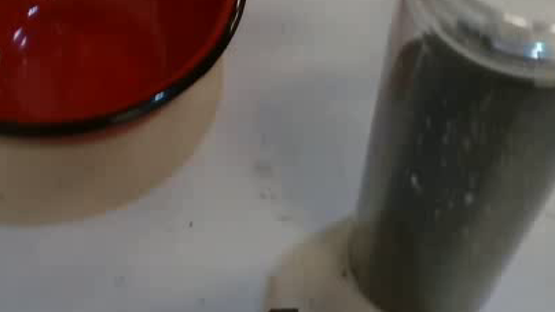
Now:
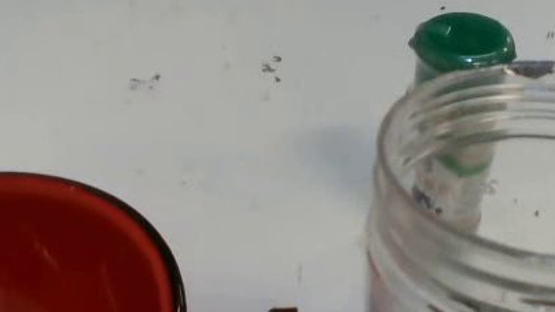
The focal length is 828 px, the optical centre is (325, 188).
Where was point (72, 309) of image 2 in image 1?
out of view
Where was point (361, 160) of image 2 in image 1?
out of view
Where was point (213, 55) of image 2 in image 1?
out of view
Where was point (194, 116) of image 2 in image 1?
out of view
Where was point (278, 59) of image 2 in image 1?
out of view
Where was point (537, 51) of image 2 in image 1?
out of view
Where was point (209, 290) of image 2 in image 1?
out of view
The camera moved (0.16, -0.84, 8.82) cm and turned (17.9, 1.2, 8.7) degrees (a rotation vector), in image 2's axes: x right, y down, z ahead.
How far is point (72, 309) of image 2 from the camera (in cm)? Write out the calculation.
Same point in image 1: out of view, so can't triangulate
Depth ≈ 31.5 cm
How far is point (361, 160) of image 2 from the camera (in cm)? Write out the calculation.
Same point in image 1: out of view, so can't triangulate
Depth ≈ 41.1 cm
